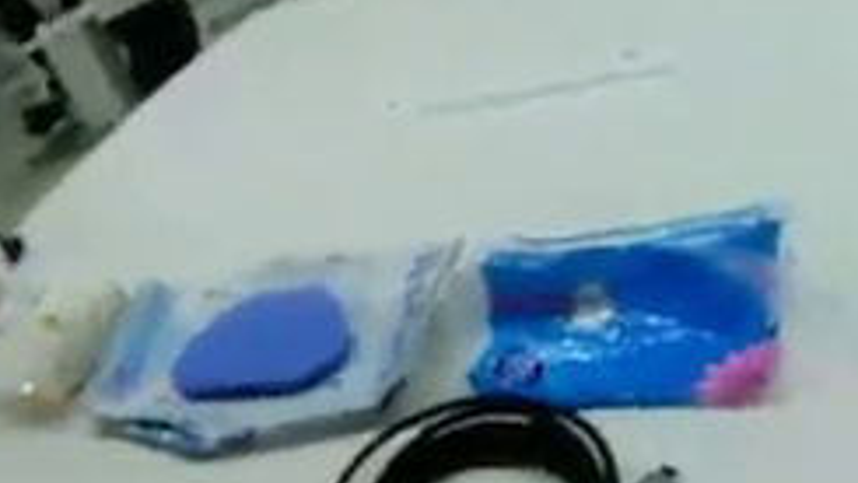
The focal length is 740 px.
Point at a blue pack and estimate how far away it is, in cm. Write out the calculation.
Pixel: (646, 316)
Opposite edges: (486, 310), (781, 303)
Size in the image = √((781 - 486)² + (310 - 303)²) = 295 px
Physical size ≈ 12.2 cm
Depth = focal length · physical size / size in the image = 740 · 12.2 / 295 = 30.6 cm
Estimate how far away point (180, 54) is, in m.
3.159
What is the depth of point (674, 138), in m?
0.412
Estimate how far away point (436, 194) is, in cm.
45.5
